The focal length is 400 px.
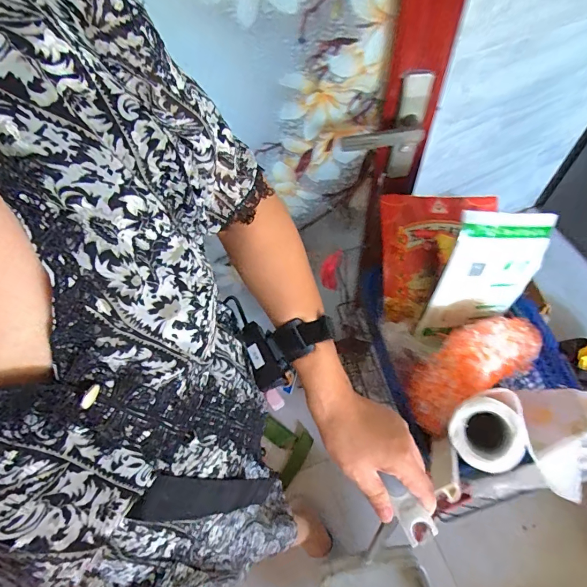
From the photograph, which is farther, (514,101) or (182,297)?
(514,101)

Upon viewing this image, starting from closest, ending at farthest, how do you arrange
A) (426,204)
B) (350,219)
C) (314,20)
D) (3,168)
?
(3,168) → (314,20) → (426,204) → (350,219)

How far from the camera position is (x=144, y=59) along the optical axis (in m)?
0.203

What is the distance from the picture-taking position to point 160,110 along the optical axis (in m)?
0.227

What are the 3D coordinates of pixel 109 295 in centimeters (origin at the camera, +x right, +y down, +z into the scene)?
(-10.0, 0.1, 21.6)

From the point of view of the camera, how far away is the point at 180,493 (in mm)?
323

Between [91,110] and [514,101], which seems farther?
[514,101]

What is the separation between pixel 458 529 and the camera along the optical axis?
3.781 feet

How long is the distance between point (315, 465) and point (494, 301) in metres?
0.883

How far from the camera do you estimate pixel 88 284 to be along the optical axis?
0.202 meters

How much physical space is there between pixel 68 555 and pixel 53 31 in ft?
0.809

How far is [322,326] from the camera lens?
1.278 ft

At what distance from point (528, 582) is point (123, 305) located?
1375mm

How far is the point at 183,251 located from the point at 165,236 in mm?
18

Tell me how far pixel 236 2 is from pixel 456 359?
19.99 inches

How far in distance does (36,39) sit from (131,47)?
0.140ft

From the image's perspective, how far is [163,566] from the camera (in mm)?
363

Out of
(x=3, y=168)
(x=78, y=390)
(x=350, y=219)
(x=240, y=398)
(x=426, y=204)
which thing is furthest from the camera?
(x=350, y=219)

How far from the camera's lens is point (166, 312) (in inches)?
9.64

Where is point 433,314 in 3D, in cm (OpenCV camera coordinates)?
(20.8, 3.1, 59.1)

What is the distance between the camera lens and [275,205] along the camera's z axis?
38.3 centimetres

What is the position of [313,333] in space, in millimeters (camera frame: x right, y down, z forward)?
(19, 39, 383)
